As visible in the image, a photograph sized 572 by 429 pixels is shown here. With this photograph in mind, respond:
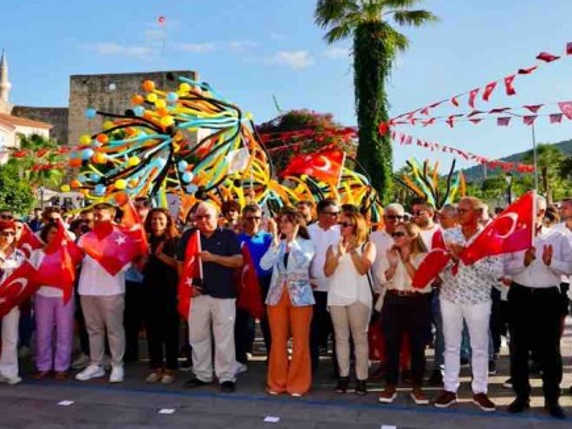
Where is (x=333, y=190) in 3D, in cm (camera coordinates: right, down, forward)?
(86, -44, 1118)

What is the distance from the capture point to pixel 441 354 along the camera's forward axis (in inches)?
253

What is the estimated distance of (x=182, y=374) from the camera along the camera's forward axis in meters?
6.59

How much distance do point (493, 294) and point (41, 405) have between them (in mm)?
4933

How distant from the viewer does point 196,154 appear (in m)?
9.69

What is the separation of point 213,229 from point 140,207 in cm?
227

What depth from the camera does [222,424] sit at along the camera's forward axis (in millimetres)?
4956

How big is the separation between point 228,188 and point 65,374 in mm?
4245

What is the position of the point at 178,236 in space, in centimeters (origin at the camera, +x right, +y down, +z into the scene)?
(-118, 24, 668)

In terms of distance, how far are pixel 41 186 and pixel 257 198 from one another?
81.7 ft

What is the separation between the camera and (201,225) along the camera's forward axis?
19.6 ft

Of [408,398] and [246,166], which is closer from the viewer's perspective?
[408,398]

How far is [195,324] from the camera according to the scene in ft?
19.7

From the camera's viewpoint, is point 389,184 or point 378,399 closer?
point 378,399

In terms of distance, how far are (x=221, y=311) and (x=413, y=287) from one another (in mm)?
1838

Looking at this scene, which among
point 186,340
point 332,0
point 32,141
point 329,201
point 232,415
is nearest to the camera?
point 232,415

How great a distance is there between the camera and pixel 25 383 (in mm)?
6194

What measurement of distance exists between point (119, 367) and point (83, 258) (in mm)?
1196

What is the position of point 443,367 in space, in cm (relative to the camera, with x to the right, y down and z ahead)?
(147, 143, 574)

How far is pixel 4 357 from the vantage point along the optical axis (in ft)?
20.3

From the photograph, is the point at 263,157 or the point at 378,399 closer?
the point at 378,399

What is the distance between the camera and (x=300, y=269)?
18.8 feet

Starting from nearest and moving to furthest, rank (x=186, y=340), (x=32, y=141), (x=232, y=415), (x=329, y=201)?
1. (x=232, y=415)
2. (x=329, y=201)
3. (x=186, y=340)
4. (x=32, y=141)
